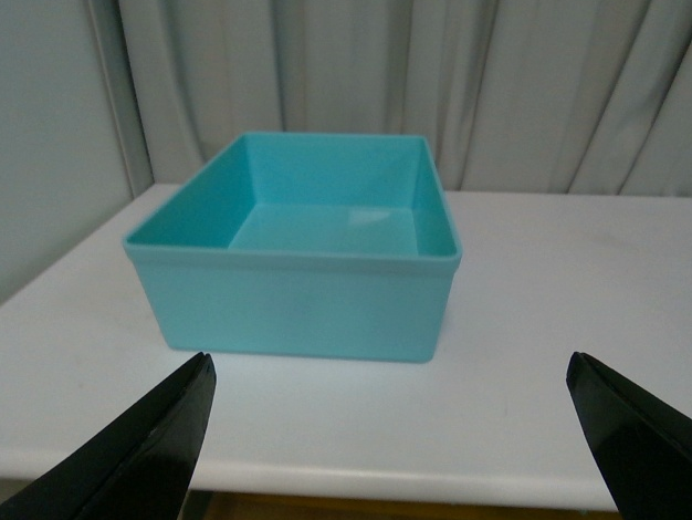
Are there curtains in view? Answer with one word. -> Yes
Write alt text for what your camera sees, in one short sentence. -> An empty teal bin sits on a white table in front of pale grey curtains.
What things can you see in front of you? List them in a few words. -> Teal bin, white table, grey curtains, gripper fingers
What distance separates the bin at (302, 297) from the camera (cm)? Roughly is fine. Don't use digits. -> Thirty-four centimetres
